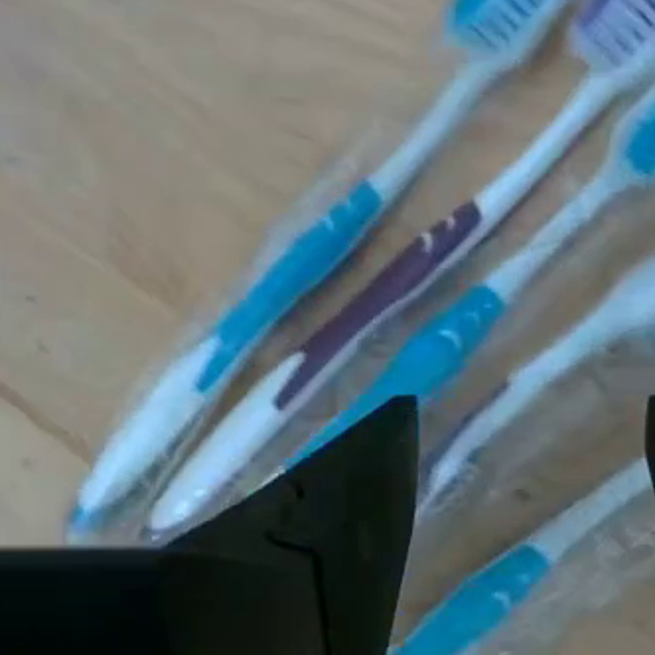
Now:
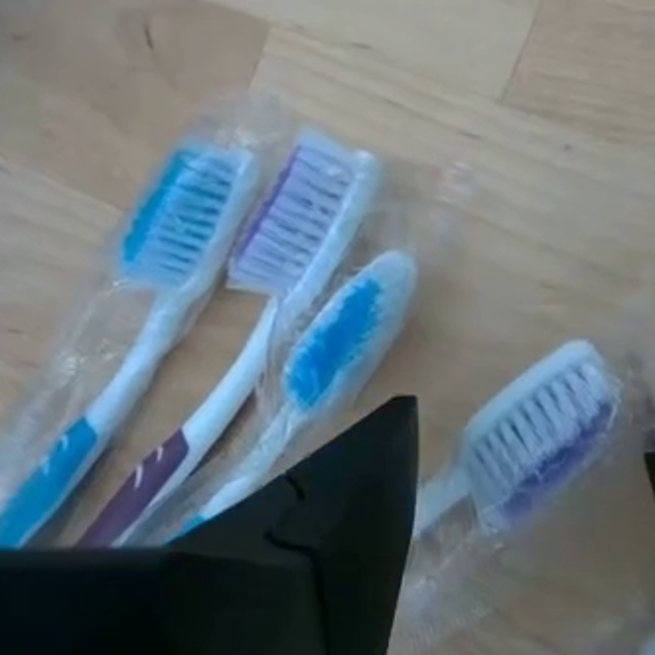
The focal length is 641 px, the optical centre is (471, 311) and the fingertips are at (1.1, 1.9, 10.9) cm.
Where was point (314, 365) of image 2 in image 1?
out of view
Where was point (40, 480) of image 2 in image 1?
[328, 233]
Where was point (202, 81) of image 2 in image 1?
out of view
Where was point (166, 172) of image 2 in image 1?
out of view
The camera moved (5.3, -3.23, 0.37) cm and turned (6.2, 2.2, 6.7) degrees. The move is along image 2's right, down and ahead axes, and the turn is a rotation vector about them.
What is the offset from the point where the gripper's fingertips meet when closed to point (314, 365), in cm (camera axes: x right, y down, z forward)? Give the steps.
Same point in image 1: out of view, so can't triangulate
Estimated depth ~ 11.2 cm
Right of the camera = (x - centre x) * depth / focal length = (314 - 471) * 11.2 / 641 = -2.7 cm
Down from the camera = (y - centre y) * depth / focal length = (365 - 311) * 11.2 / 641 = 0.9 cm
Offset = (right, down, depth) - fingertips = (-2.7, 0.9, 11.2) - (1.1, 1.9, 10.9) = (-3.8, -1.0, 0.3) cm
Would the fingertips close on that exact spot? maybe
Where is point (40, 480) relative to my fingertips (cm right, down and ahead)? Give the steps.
Same point in image 1: (328, 233)
Lens distortion: small
With the camera's turn undone = (328, 233) rotated by (-6.2, -2.2, -6.7) degrees = (299, 321)
Shift in x = 299 - 40 = 259 px
Pixels from centre = 299 - 471 = -172 px
Depth = (focal length * move right - pixels from centre * move ahead) / shift = (641 * 5.3 - (-172) * 0.37) / 259 = (3397.3 - (-63.64)) / 259 = 3460.94 / 259 = 13.4 cm
Right of the camera = (x - centre x) * depth / focal length = (40 - 471) * 13.4 / 641 = -9.0 cm
Down from the camera = (y - centre y) * depth / focal length = (480 - 311) * 13.4 / 641 = 3.5 cm
Offset = (right, down, depth) - fingertips = (-9.0, 3.5, 13.4) - (1.1, 1.9, 10.9) = (-10.1, 1.6, 2.5) cm
Would the fingertips close on that exact spot? no
